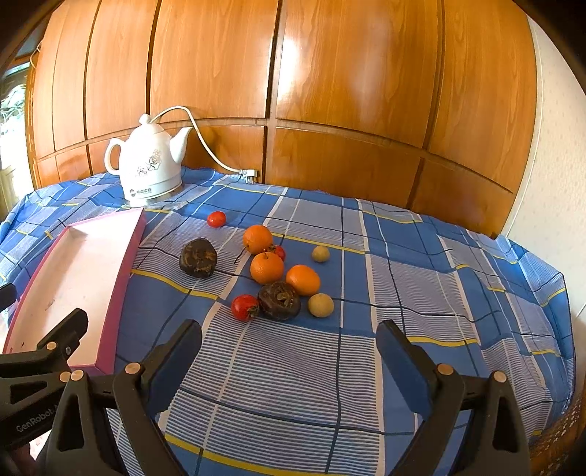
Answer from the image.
- Taking max over x of the image's centre point and the dark wrinkled fruit at column 198, row 260, which would be picked, the object or the centre?
- The centre.
- To look directly at the dark wrinkled fruit at column 198, row 260, should a person facing the camera head-on turn left or right?
- Right.
